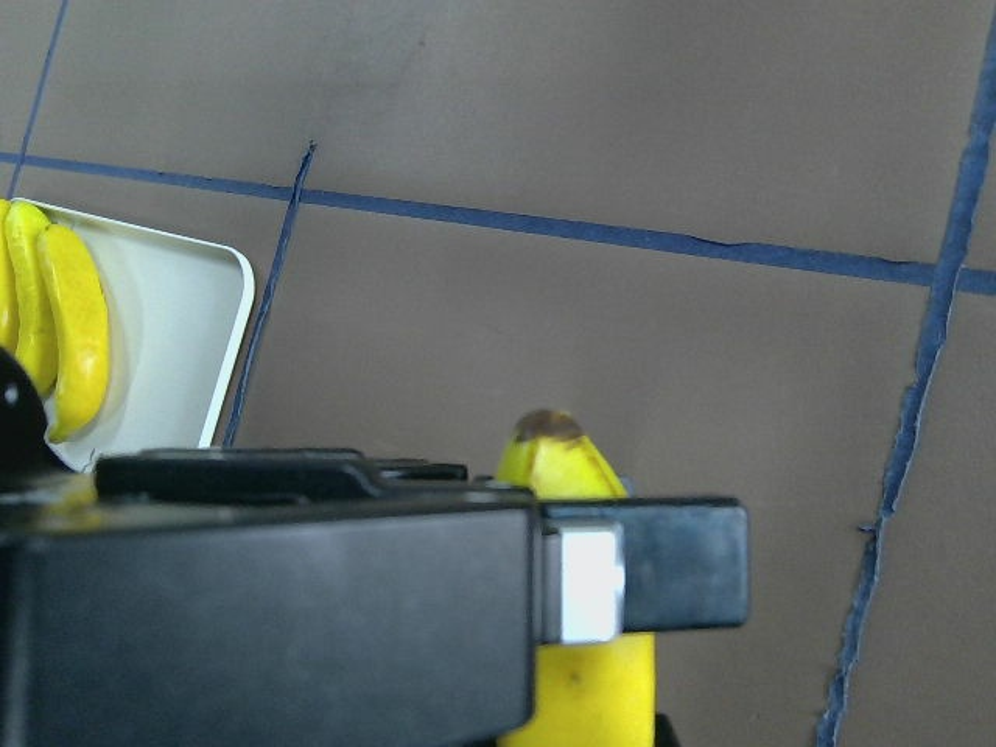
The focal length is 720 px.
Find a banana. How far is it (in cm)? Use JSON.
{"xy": [67, 265], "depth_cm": 58.2}
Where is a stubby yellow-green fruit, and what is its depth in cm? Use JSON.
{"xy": [25, 221], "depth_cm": 61.2}
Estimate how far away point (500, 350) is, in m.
0.403
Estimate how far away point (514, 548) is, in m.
0.095
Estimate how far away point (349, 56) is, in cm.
50.0
